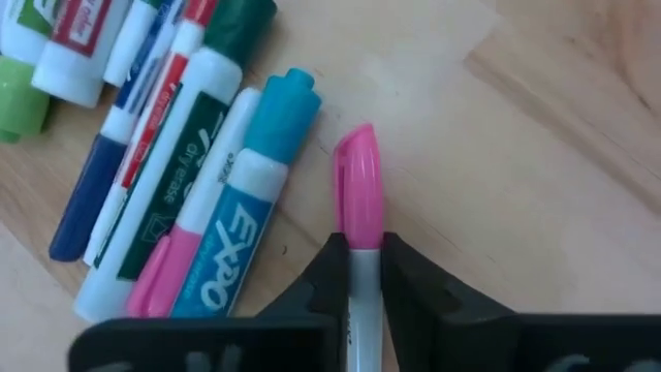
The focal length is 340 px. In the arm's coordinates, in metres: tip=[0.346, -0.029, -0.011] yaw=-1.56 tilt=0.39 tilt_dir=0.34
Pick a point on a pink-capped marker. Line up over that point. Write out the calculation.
Pink-capped marker: at (358, 177)
Where the gripper would land: (364, 242)
Gap right in the picture ≈ -0.002 m
Gap up in the picture ≈ 0.022 m
Picture right, in the arm's axes = (cos(yaw), sin(yaw)) = (cos(-1.56), sin(-1.56)) = (0.011, -1.000)
Picture up, in the arm's axes = (-sin(yaw), cos(yaw)) = (1.000, 0.011)
Move = gap right × picture right + gap up × picture up = -0.002 × (0.011, -1.000) + 0.022 × (1.000, 0.011) = (0.022, 0.002) m
Goal = tip + move = (0.346, -0.029) + (0.022, 0.002) = (0.368, -0.027) m
Distance to move = √(0.022² + 0.002²) = 0.022 m
Lined up before moving (within 0.02 m)? 0.022 ≥ 0.02, so no
